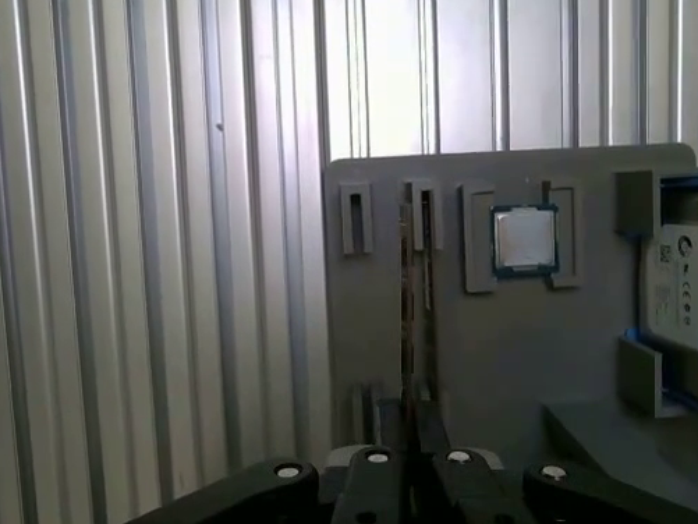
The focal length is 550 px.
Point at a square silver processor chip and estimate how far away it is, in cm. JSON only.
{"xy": [524, 232], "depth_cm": 28.7}
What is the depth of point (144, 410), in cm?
31.0
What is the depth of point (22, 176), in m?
0.297
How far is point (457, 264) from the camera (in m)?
0.296
